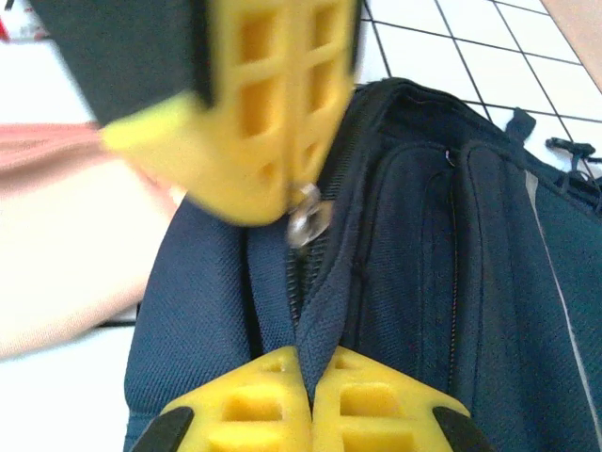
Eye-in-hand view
From the camera's viewpoint, the farther of pixel (44, 309) and pixel (235, 106) is pixel (44, 309).
The distance between the lens and pixel (39, 254) is eighteen centimetres.
Pixel (237, 175) lies at roughly seven centimetres from the camera.
From the lens, pixel (36, 435) is about sixteen centimetres away.
Of pixel (102, 186) and pixel (239, 104), the one sitting further away is pixel (102, 186).
In the real scene, pixel (237, 175) and pixel (44, 309) are separated by fifteen centimetres, point to point.
The real-world distance between pixel (36, 435) and pixel (235, 106) is approximately eighteen centimetres.
